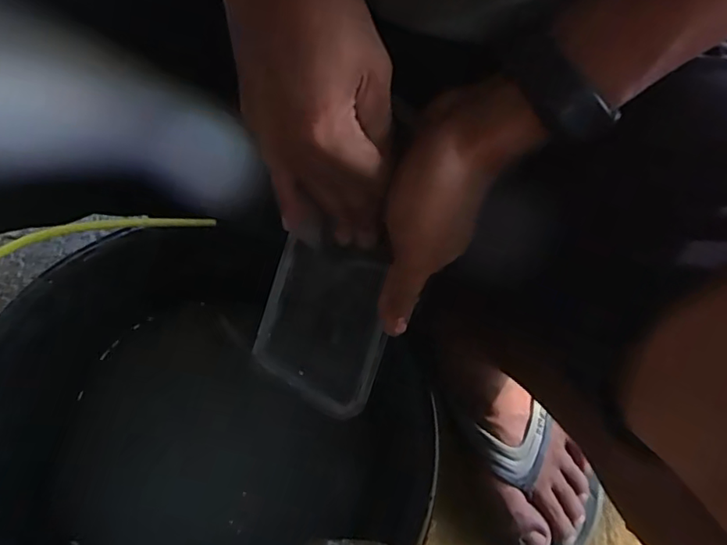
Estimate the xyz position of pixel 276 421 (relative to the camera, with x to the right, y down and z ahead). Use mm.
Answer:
(-67, 114, 443)

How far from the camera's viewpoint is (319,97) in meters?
0.264

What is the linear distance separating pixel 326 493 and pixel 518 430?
0.531ft

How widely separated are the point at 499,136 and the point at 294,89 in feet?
0.339

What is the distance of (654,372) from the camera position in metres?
0.233

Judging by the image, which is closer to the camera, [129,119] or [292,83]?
[292,83]

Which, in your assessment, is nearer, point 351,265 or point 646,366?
point 646,366

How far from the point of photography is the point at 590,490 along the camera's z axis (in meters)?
0.486

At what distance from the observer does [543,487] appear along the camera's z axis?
47.3 centimetres

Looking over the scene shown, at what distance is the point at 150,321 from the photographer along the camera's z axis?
1.376 ft

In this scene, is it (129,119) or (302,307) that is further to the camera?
(129,119)

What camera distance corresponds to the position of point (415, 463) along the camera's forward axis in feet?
1.094

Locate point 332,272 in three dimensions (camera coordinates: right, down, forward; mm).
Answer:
(-20, 0, 367)

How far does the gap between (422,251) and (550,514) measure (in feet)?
0.938

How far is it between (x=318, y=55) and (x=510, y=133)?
0.100 metres

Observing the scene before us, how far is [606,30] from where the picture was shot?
274mm

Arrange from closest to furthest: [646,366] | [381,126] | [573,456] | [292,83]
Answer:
1. [646,366]
2. [292,83]
3. [381,126]
4. [573,456]

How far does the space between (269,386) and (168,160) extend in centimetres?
18.9

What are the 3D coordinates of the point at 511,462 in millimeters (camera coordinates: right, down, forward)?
(117, 151, 465)

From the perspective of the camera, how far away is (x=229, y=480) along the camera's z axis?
16.71 inches

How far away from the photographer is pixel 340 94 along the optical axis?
0.269 m

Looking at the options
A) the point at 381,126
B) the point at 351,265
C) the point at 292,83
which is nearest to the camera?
the point at 292,83

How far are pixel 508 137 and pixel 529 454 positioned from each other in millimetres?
285
